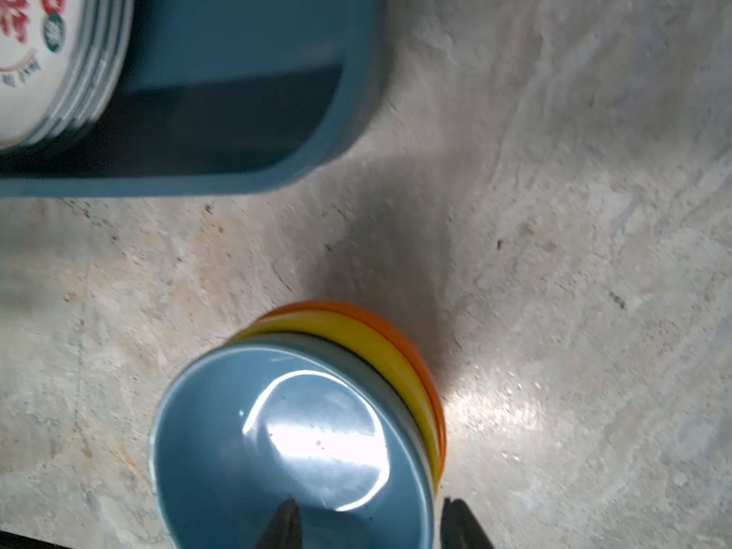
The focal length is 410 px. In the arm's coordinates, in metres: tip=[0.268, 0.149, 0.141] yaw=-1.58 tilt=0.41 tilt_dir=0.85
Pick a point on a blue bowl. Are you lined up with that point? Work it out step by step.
Blue bowl: at (283, 422)
Where the gripper would land: (408, 420)
Gap right in the image: about -0.073 m
Gap up in the image: about -0.034 m
Image right, in the arm's axes = (cos(yaw), sin(yaw)) = (cos(-1.58), sin(-1.58)) = (-0.009, -1.000)
Image up, in the arm's axes = (-sin(yaw), cos(yaw)) = (1.000, -0.009)
Move = gap right * image right + gap up * image up = -0.073 * (-0.009, -1.000) + (-0.034) * (1.000, -0.009) = (-0.033, 0.073) m
Target = tip + move = (0.268, 0.149) + (-0.033, 0.073) = (0.235, 0.222) m
Length of the move = sqrt((-0.033)^2 + 0.073^2) = 0.080 m
Lined up (within 0.02 m)? 0.080 >= 0.02, so no
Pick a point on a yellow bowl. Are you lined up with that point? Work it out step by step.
Yellow bowl: at (331, 326)
Where the gripper would land: (408, 420)
Gap right in the image: about -0.035 m
Gap up in the image: about 0.022 m
Image right, in the arm's axes = (cos(yaw), sin(yaw)) = (cos(-1.58), sin(-1.58)) = (-0.009, -1.000)
Image up, in the arm's axes = (-sin(yaw), cos(yaw)) = (1.000, -0.009)
Move = gap right * image right + gap up * image up = -0.035 * (-0.009, -1.000) + 0.022 * (1.000, -0.009) = (0.022, 0.035) m
Target = tip + move = (0.268, 0.149) + (0.022, 0.035) = (0.290, 0.184) m
Length of the move = sqrt(0.022^2 + 0.035^2) = 0.041 m
Lined up (within 0.02 m)? 0.041 >= 0.02, so no
